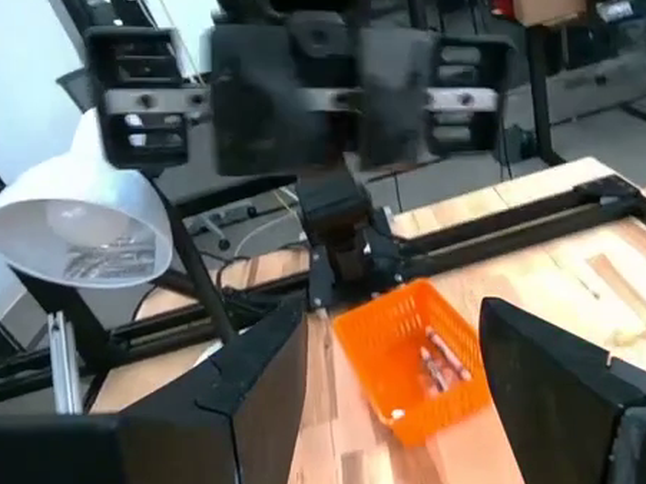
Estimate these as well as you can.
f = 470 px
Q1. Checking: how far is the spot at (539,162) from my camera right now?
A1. 2.53 m.

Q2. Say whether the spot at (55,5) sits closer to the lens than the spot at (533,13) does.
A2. No.

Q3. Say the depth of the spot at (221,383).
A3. 0.07 m.

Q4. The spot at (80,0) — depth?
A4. 3.08 m.

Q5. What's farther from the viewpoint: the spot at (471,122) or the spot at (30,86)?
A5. The spot at (30,86).

